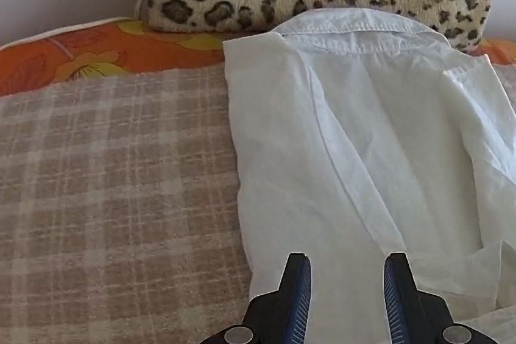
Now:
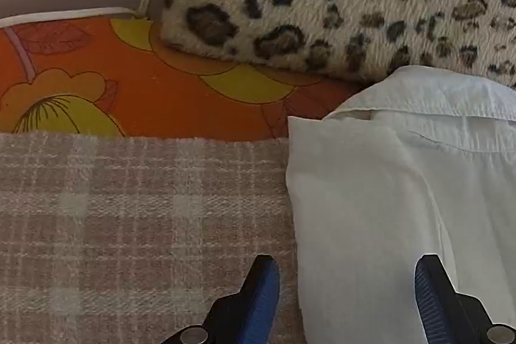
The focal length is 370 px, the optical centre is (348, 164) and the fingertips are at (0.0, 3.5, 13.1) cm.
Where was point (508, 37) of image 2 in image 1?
out of view
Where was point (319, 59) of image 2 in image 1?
[246, 19]
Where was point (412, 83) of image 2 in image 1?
[305, 18]
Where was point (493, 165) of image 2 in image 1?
[377, 59]
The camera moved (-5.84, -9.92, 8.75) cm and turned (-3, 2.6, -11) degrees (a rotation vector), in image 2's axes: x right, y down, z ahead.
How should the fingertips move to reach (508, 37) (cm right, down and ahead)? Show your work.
In image 1: out of view, so can't triangulate
Estimated depth: about 22.4 cm
Right of the camera: about 10.9 cm
Down from the camera: about -8.6 cm
Offset = (right, down, depth) - fingertips = (10.9, -8.6, 22.4) - (0.0, 3.5, 13.1) = (10.9, -12.1, 9.3) cm
Between the fingers? no
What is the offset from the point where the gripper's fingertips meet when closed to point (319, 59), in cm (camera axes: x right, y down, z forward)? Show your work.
In image 1: (246, 19)
Lens distortion: too large to triangulate
Estimated depth: about 19.3 cm
Right of the camera: about -1.6 cm
Down from the camera: about -5.6 cm
Offset = (right, down, depth) - fingertips = (-1.6, -5.6, 19.3) - (0.0, 3.5, 13.1) = (-1.6, -9.1, 6.2) cm
Between the fingers? no
